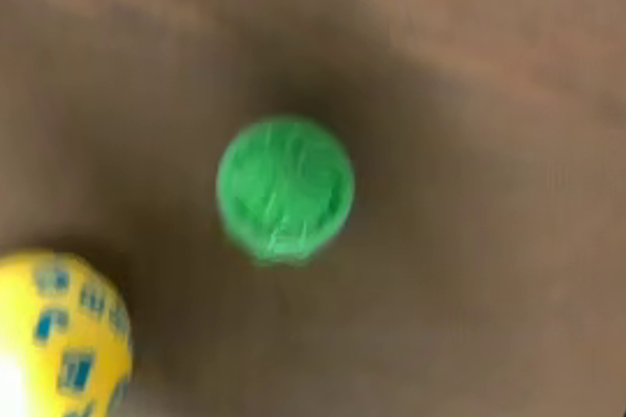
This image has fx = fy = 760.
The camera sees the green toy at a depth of 283 mm.
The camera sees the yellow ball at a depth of 222 mm.
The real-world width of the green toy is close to 50 mm.
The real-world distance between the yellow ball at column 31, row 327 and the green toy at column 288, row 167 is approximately 111 mm.
